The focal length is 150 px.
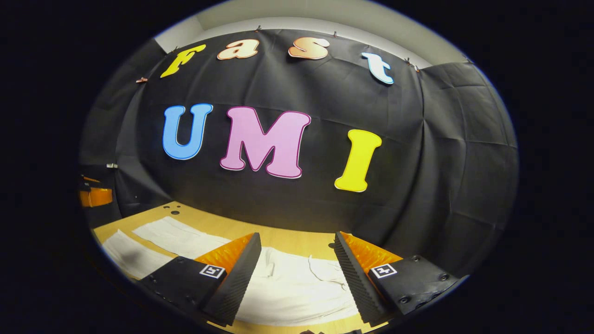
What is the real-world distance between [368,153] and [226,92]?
708 millimetres

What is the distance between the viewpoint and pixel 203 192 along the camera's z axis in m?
0.614

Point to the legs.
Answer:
(176, 236)

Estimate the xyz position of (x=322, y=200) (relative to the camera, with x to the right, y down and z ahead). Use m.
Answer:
(0.110, 0.151, 0.651)

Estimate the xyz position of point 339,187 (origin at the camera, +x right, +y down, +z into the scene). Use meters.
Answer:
(0.185, 0.082, 0.634)

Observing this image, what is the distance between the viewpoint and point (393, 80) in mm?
545

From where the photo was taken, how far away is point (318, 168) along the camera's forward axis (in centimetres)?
61.2

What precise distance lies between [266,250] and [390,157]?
723 millimetres

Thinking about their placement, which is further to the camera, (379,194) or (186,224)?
(379,194)

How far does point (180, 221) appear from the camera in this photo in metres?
0.498

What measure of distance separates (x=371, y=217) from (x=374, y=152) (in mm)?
394

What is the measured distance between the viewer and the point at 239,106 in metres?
0.530

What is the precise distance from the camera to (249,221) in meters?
0.664

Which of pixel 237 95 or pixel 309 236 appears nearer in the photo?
pixel 237 95

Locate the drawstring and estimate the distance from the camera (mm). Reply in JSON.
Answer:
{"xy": [315, 274], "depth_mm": 367}

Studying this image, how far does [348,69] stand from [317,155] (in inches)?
20.16

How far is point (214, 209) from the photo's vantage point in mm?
641

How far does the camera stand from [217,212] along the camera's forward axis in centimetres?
65.0
